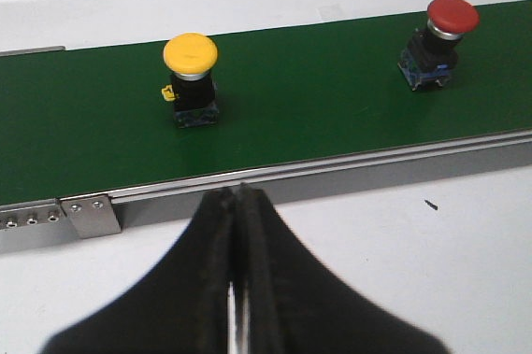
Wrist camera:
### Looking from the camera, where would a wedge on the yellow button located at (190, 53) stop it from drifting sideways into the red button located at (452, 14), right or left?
right

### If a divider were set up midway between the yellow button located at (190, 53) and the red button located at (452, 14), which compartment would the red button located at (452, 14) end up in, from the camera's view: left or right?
right

